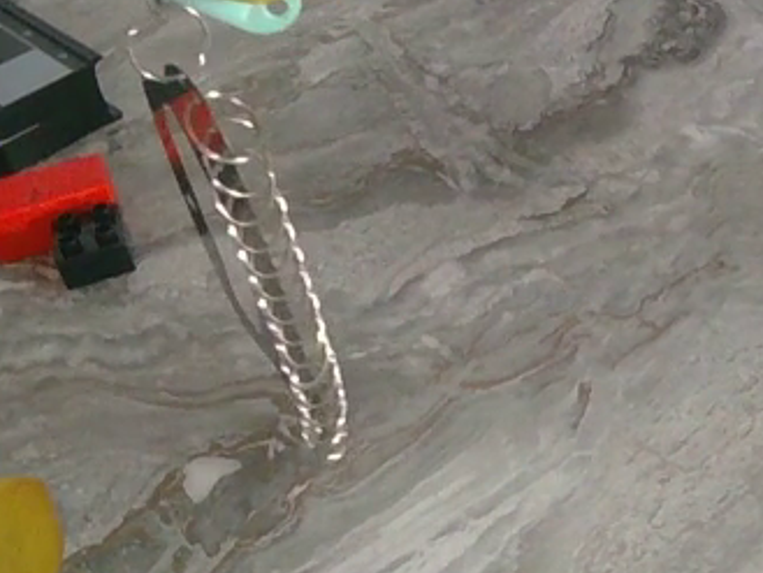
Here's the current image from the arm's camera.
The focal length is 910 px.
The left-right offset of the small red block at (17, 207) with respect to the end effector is nine inches left.
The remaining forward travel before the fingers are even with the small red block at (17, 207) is twelve inches.
